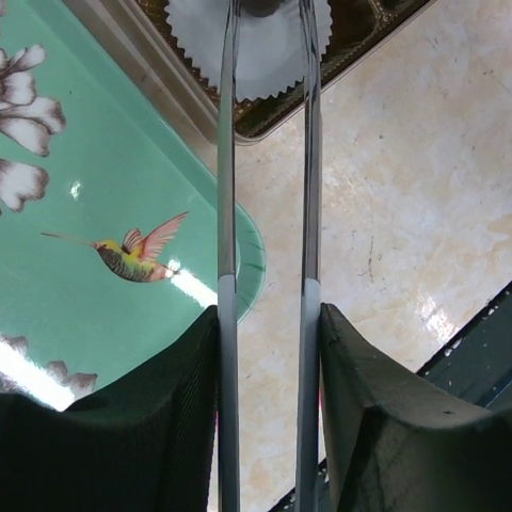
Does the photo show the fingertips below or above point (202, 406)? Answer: above
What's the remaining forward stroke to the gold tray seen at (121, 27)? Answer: 5.9 inches
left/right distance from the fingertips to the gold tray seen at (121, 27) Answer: 2.9 inches to the left
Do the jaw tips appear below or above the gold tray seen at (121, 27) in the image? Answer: below
